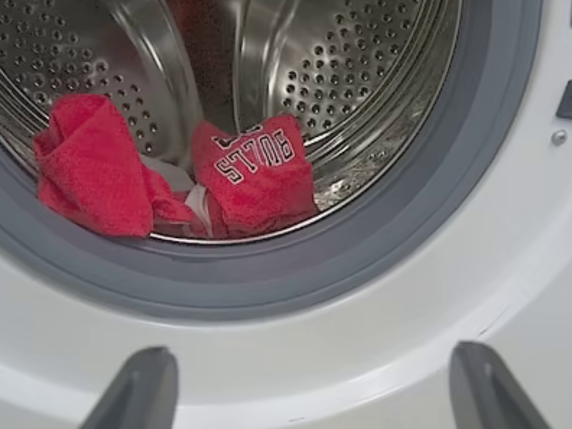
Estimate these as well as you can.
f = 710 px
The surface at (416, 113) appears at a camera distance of 44.7 centimeters.
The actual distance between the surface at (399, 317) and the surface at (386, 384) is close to 5.0 centimeters.
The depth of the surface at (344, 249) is 43.8 centimeters.
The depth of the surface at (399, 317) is 45.5 centimeters.
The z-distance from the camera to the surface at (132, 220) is 43.2 centimeters.
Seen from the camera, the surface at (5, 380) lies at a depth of 43.5 centimeters.
